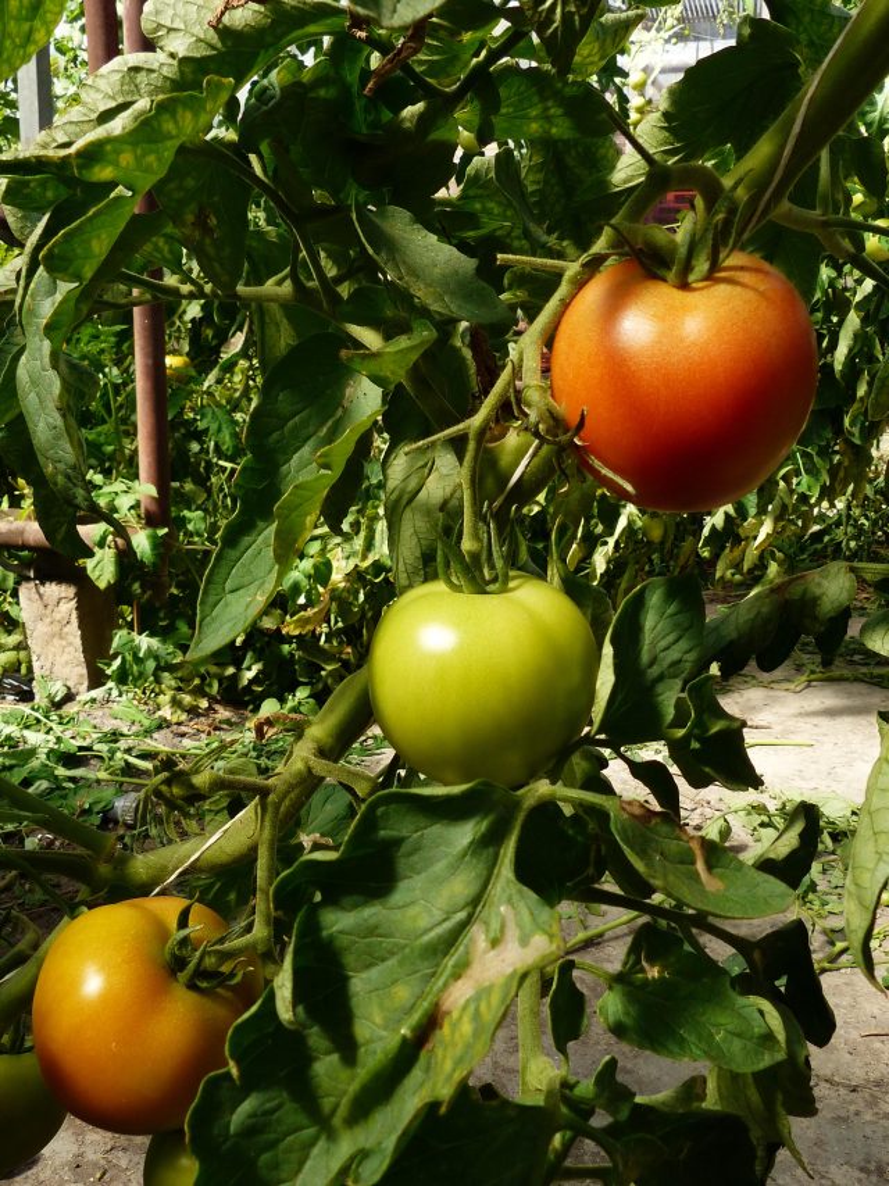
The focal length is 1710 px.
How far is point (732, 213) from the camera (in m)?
0.503
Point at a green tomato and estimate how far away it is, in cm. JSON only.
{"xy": [482, 681], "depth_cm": 47.8}
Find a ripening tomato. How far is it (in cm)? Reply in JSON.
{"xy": [686, 382], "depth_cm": 49.2}
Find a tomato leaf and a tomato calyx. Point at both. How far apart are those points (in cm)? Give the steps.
Tomato leaf: at (284, 481), depth ≈ 51.5 cm
Tomato calyx: at (692, 229), depth ≈ 49.6 cm
Offset across the image ≈ 14.0 cm
Depth offset = 51.5 - 49.6 = 1.9 cm
Distance = √(offset across the image² + depth offset²) = √(14.0² + 1.9²) = 14.1 cm
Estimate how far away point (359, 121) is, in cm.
52.4
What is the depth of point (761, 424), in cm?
49.9
